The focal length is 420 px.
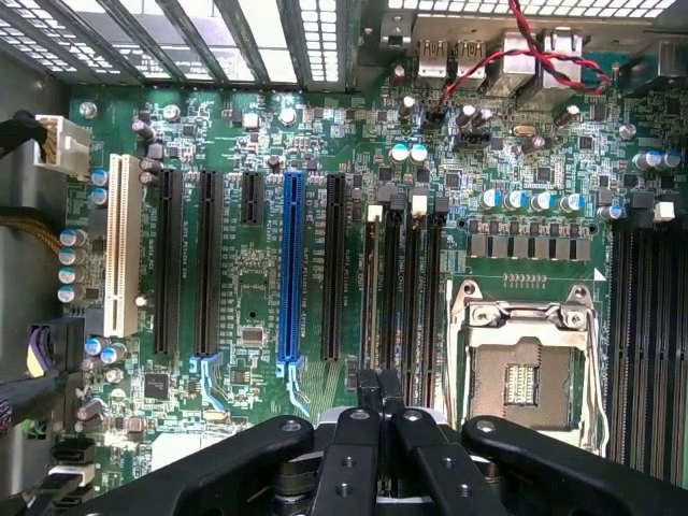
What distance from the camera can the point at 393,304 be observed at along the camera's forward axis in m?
0.206

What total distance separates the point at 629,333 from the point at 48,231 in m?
0.289

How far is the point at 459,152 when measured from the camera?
210 mm

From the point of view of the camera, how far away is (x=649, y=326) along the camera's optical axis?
0.688 feet

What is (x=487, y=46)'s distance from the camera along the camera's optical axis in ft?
0.638

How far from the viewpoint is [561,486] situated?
0.085 meters

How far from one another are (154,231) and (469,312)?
6.30 inches

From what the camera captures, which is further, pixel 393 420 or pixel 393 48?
pixel 393 48

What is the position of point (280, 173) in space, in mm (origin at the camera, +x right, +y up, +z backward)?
(-31, 44, -210)

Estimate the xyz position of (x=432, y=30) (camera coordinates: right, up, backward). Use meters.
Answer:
(0.039, 0.102, -0.183)

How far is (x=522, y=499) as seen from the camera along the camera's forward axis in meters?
0.095

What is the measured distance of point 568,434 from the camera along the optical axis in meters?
0.206

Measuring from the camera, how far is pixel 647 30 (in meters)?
0.180

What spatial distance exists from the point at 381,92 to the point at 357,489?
185 mm

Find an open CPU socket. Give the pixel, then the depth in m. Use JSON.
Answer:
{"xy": [527, 367], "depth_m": 0.209}

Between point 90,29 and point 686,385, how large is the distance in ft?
1.017

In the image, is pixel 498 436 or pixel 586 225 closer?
pixel 498 436
